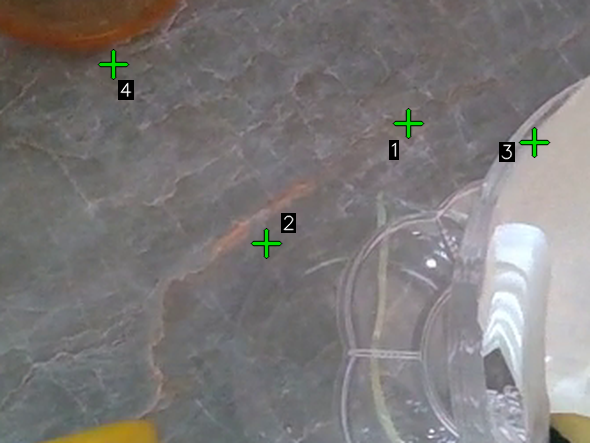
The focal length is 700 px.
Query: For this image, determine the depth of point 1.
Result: 12.5in
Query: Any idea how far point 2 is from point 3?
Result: 7.2in
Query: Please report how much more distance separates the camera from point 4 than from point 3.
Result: 6.8in
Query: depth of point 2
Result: 11.4in
